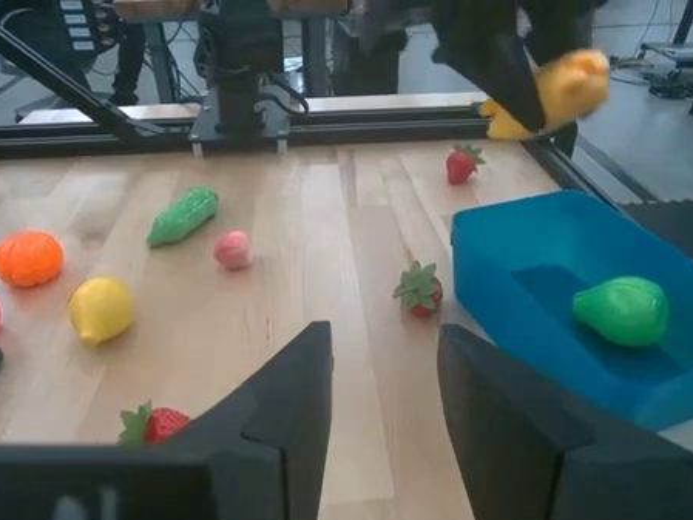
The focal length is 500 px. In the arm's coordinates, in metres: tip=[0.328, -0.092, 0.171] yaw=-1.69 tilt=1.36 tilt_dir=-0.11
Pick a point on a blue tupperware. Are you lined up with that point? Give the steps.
Blue tupperware: at (542, 246)
Where the gripper would land if lowered vertically: below the image
Gap right in the image: about 0.163 m
Gap up in the image: about 0.293 m
Image right, in the arm's axes = (cos(yaw), sin(yaw)) = (cos(-1.69), sin(-1.69)) = (-0.119, -0.993)
Image up, in the arm's axes = (-sin(yaw), cos(yaw)) = (0.993, -0.119)
Move = gap right * image right + gap up * image up = 0.163 * (-0.119, -0.993) + 0.293 * (0.993, -0.119) = (0.272, -0.197) m
Goal = tip + move = (0.328, -0.092) + (0.272, -0.197) = (0.600, -0.289) m
Distance to move = sqrt(0.272^2 + (-0.197)^2) = 0.336 m
Lined up (within 0.02 m)? 0.336 >= 0.02, so no
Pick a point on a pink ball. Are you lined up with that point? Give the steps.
Pink ball: at (233, 253)
Where the gripper would land if lowered vertically: below the image
Gap right in the image: about -0.100 m
Gap up in the image: about 0.289 m
Image right, in the arm's axes = (cos(yaw), sin(yaw)) = (cos(-1.69), sin(-1.69)) = (-0.119, -0.993)
Image up, in the arm's axes = (-sin(yaw), cos(yaw)) = (0.993, -0.119)
Move = gap right * image right + gap up * image up = -0.100 * (-0.119, -0.993) + 0.289 * (0.993, -0.119) = (0.299, 0.065) m
Goal = tip + move = (0.328, -0.092) + (0.299, 0.065) = (0.627, -0.027) m
Distance to move = sqrt(0.299^2 + 0.065^2) = 0.306 m
Lined up (within 0.02 m)? 0.306 >= 0.02, so no
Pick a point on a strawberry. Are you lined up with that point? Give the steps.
Strawberry: at (419, 292)
Where the gripper would land if lowered vertically: below the image
Gap right in the image: about 0.051 m
Gap up in the image: about 0.233 m
Image right, in the arm's axes = (cos(yaw), sin(yaw)) = (cos(-1.69), sin(-1.69)) = (-0.119, -0.993)
Image up, in the arm's axes = (-sin(yaw), cos(yaw)) = (0.993, -0.119)
Move = gap right * image right + gap up * image up = 0.051 * (-0.119, -0.993) + 0.233 * (0.993, -0.119) = (0.225, -0.078) m
Goal = tip + move = (0.328, -0.092) + (0.225, -0.078) = (0.553, -0.170) m
Distance to move = sqrt(0.225^2 + (-0.078)^2) = 0.238 m
Lined up (within 0.02 m)? 0.238 >= 0.02, so no
